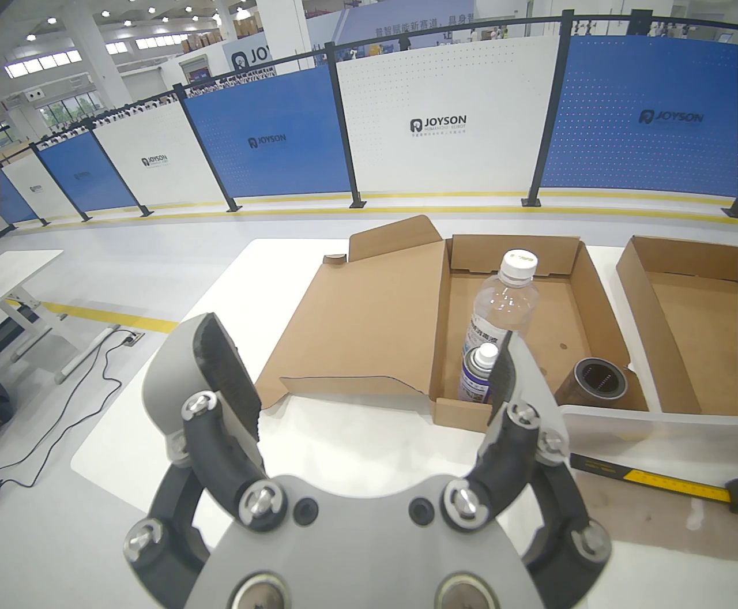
- What's the range from the camera to the surface at (100, 164)? [m] No need to be exact.
- 3.1 m or so.
- Give me the depth of the surface at (109, 378). [m] No need to be exact.
- I'd estimate 1.5 m.
- Determine whether the surface at (487, 266) or the surface at (139, 60) is closer to the camera.
- It looks like the surface at (487, 266) is nearer.
- Is it the case that the surface at (537, 161) is closer to the camera than the surface at (140, 429)? Reply YES or NO.
- NO.
- Estimate the true distance between the surface at (537, 161) and the surface at (139, 60). [m] No need to be exact.
- I get 4.0 m.
- What's the depth to the surface at (398, 285)? [m] No need to be exact.
- The depth is 0.5 m.
